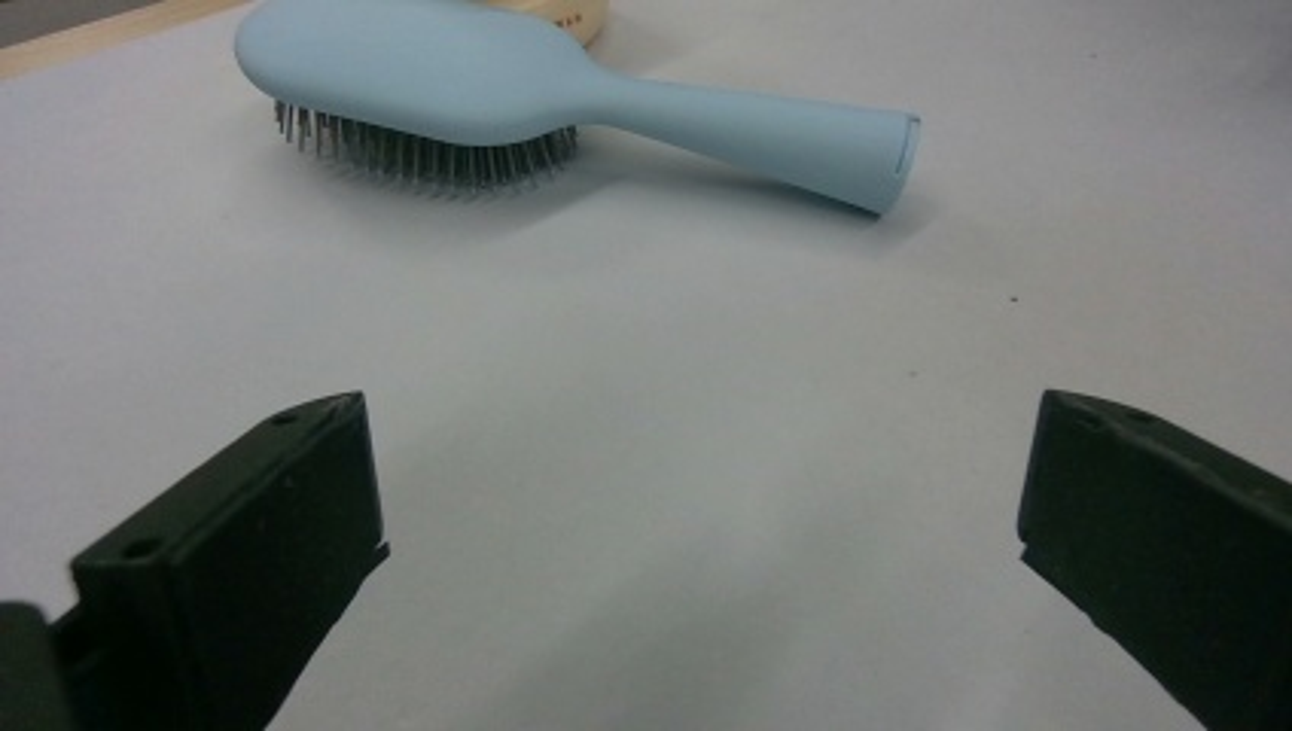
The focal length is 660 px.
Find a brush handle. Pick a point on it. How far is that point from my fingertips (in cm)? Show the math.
Where the fingertips would meet: pixel (702, 409), depth ≈ 11.4 cm
Brush handle: pixel (836, 147), depth ≈ 20.3 cm
Ahead = object depth - fingertip depth = 20.3 - 11.4 = 8.9 cm
Right of the fingertips ≈ 4.9 cm
Down from the fingertips ≈ -7.5 cm
Total distance = √(ahead² + right² + down²) = √(8.9² + 4.9² + (-7.5)²) = 12.6 cm
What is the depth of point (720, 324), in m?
0.191
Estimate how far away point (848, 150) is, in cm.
20.2
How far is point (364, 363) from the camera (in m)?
0.183
